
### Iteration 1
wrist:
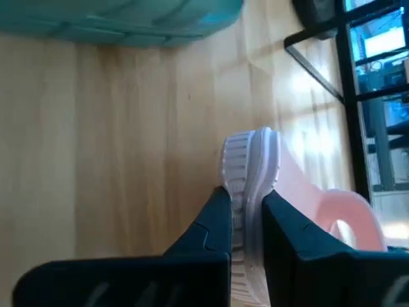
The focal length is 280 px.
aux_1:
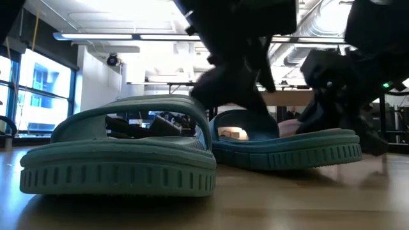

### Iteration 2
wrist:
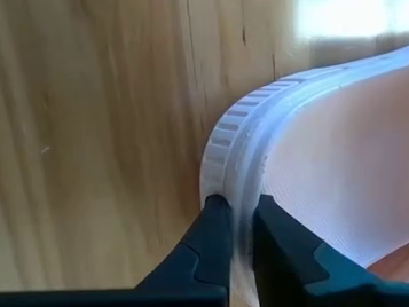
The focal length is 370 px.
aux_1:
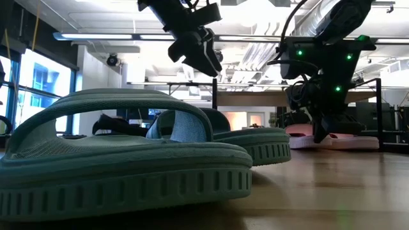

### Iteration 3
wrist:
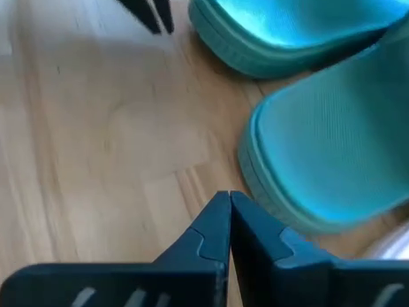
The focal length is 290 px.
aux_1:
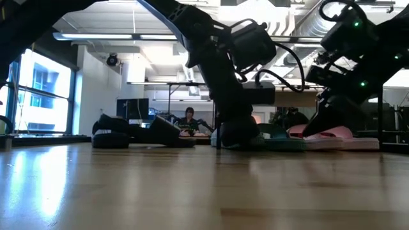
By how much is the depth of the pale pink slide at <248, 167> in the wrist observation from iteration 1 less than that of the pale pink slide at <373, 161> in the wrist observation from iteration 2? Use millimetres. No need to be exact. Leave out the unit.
68
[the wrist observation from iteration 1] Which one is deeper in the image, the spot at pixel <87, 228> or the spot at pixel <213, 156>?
spot at pixel <213, 156>
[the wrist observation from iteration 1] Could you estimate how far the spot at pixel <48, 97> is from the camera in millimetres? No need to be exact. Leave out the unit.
106
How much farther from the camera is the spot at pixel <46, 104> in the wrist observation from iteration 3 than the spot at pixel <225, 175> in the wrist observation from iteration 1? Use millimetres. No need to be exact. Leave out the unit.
40
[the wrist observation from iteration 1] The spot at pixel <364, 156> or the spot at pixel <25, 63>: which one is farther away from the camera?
spot at pixel <364, 156>
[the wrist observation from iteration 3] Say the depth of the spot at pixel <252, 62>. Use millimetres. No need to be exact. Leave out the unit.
162
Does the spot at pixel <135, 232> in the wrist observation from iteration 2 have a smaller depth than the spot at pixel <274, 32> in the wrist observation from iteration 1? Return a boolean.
true
